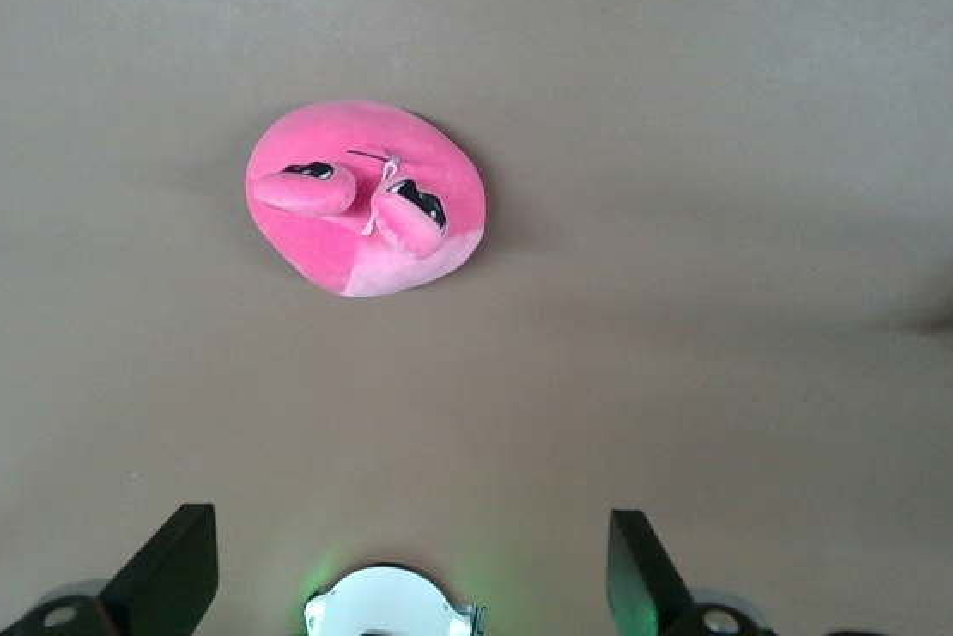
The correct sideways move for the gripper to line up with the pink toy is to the left.
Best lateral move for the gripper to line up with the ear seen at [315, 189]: left.
